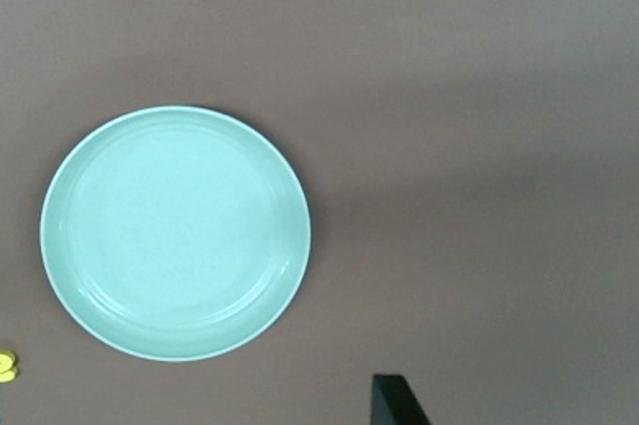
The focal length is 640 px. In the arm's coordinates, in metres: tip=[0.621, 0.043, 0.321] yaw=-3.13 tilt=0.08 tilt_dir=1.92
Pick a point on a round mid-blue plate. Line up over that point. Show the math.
Round mid-blue plate: pixel (174, 228)
Spot straight below the gripper: (202, 157)
Offset right in the image ≈ -0.022 m
Offset up in the image ≈ -0.056 m
Image right, in the arm's axes = (cos(yaw), sin(yaw)) = (cos(-3.13), sin(-3.13)) = (-1.000, -0.012)
Image up, in the arm's axes = (-sin(yaw), cos(yaw)) = (0.012, -1.000)
Move = offset right · image right + offset up · image up = -0.022 · (-1.000, -0.012) + (-0.056) · (0.012, -1.000) = (0.021, 0.056) m
Goal = tip + move = (0.621, 0.043) + (0.021, 0.056) = (0.642, 0.099) m
Distance to move = √(0.021² + 0.056²) = 0.060 m
Lined up before the move (within 0.02 m)? 0.060 ≥ 0.02, so no
